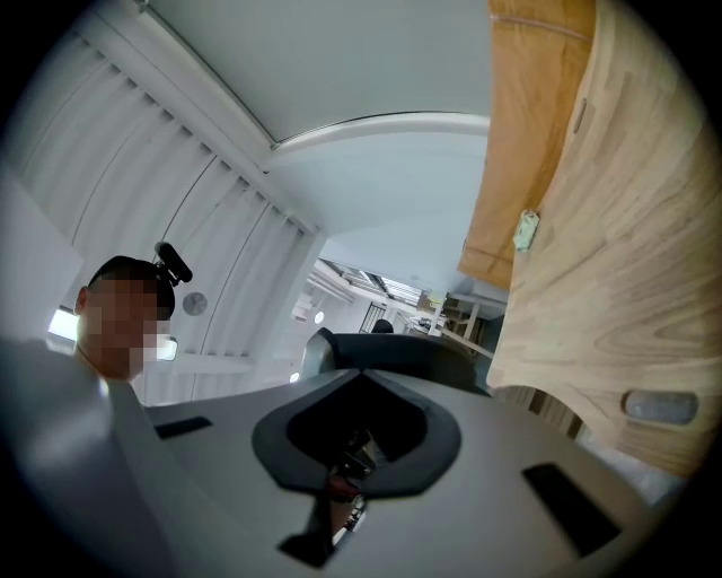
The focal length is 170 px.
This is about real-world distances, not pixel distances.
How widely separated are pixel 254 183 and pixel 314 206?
25.89 inches

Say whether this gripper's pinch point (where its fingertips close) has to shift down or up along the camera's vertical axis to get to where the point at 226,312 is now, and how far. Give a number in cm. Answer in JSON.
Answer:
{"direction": "down", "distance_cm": 26.7}

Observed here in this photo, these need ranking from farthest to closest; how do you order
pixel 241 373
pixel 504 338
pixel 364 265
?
1. pixel 364 265
2. pixel 241 373
3. pixel 504 338

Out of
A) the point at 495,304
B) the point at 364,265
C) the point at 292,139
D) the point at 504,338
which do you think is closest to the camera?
the point at 504,338

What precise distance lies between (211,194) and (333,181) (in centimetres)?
115.8

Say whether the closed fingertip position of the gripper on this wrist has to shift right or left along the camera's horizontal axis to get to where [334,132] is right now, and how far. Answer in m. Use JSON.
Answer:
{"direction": "left", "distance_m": 0.153}

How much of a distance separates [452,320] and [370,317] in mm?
4158

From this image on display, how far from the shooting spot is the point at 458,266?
133.7 centimetres

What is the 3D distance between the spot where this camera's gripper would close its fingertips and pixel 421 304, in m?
2.619

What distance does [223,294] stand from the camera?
5.021 feet

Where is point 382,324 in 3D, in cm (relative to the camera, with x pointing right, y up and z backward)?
(2.5, -4.6, -18.7)

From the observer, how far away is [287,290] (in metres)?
2.044

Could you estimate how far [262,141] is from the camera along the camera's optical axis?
1102 millimetres

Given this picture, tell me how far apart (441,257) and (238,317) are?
7.553 feet

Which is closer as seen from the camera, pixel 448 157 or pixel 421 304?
pixel 448 157

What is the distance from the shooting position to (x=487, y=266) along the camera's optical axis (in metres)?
1.098

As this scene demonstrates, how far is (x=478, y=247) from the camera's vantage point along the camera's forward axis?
0.999 m

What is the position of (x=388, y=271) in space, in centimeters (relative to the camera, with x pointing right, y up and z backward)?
(42.3, 18.2, -254.1)

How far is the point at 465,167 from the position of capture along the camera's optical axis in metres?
0.615

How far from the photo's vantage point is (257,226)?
5.456 ft

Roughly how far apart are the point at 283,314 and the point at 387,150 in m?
2.028

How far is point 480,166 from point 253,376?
2.885 meters

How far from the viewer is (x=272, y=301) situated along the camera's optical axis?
206.5 centimetres

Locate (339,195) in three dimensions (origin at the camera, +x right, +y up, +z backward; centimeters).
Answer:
(-17.9, 72.2, -130.2)

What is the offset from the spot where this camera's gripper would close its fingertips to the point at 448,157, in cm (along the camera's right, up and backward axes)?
(40.2, 62.1, -50.5)

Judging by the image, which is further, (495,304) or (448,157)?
(495,304)

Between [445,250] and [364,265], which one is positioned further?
[364,265]
